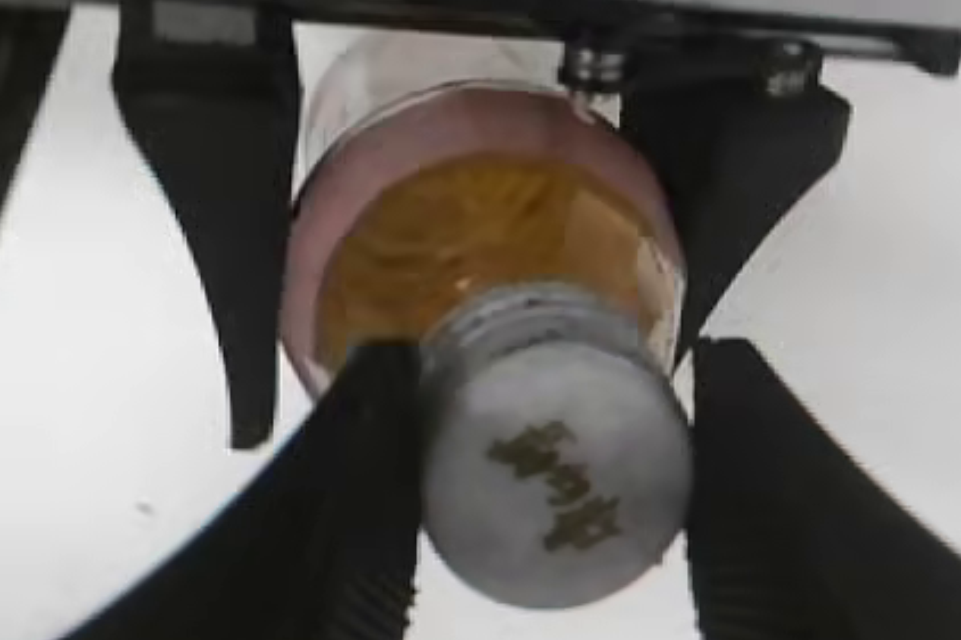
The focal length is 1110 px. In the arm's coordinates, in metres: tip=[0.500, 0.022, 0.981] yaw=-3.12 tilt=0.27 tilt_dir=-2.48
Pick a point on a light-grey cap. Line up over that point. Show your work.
Light-grey cap: at (554, 472)
Spot straight below the gripper: (559, 429)
Error right in the image ≈ -0.004 m
Error up in the image ≈ 0.002 m
Image right, in the arm's axes = (cos(yaw), sin(yaw)) = (cos(-3.12), sin(-3.12)) = (-1.000, -0.022)
Image up, in the arm's axes = (-sin(yaw), cos(yaw)) = (0.022, -1.000)
Move = error right × image right + error up × image up = -0.004 × (-1.000, -0.022) + 0.002 × (0.022, -1.000) = (0.004, -0.002) m
New position = tip + move = (0.500, 0.022) + (0.004, -0.002) = (0.504, 0.020) m
Distance to move = √(0.004² + (-0.002)²) = 0.004 m
Lined up before the move (within 0.02 m)? 0.004 < 0.02, so yes
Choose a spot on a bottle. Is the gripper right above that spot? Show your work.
Bottle: at (454, 249)
Spot straight below the gripper: (559, 429)
Error right in the image ≈ -0.007 m
Error up in the image ≈ 0.011 m
Image right, in the arm's axes = (cos(yaw), sin(yaw)) = (cos(-3.12), sin(-3.12)) = (-1.000, -0.022)
Image up, in the arm's axes = (-sin(yaw), cos(yaw)) = (0.022, -1.000)
Move = error right × image right + error up × image up = -0.007 × (-1.000, -0.022) + 0.011 × (0.022, -1.000) = (0.007, -0.011) m
New position = tip + move = (0.500, 0.022) + (0.007, -0.011) = (0.507, 0.011) m
Distance to move = √(0.007² + (-0.011)²) = 0.013 m
Lined up (within 0.02 m)? 0.013 < 0.02, so yes
